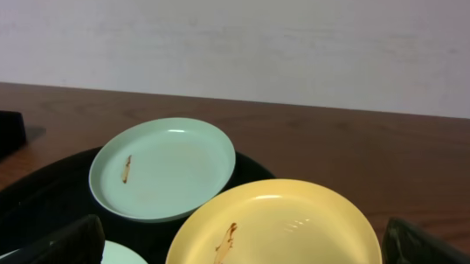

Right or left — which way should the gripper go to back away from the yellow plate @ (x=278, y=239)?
Left
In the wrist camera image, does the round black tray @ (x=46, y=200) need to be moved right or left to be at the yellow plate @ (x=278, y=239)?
Right
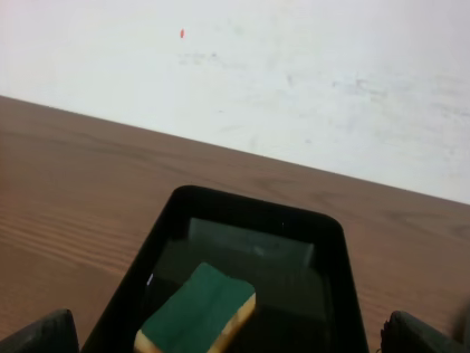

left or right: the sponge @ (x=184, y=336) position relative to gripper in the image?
Left
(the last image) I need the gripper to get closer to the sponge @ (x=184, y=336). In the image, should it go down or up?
Down
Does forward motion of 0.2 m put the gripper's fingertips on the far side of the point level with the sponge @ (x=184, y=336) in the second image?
Yes
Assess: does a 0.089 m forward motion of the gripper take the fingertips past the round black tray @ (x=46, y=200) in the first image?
No
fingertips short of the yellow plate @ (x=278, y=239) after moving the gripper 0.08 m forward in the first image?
Yes
